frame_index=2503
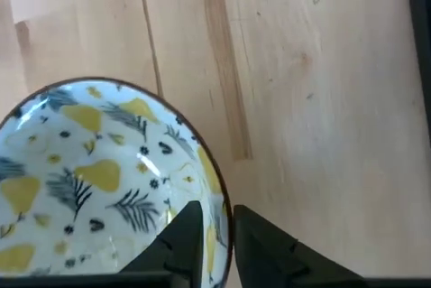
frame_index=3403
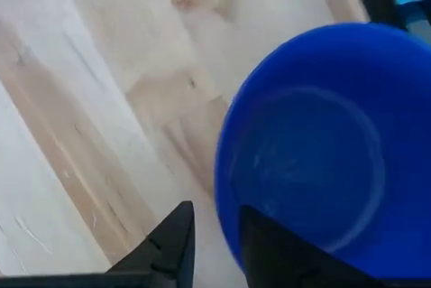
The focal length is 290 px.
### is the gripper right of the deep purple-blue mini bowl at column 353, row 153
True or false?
False.

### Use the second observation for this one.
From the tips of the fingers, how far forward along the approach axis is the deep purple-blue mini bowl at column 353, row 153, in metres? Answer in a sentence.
The gripper's remaining advance to be level with the deep purple-blue mini bowl at column 353, row 153 is 0.056 m.

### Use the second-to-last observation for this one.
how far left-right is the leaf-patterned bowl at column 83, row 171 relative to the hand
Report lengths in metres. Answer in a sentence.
Lining my fingers up with the leaf-patterned bowl at column 83, row 171 takes a sideways move of 0.069 m left.

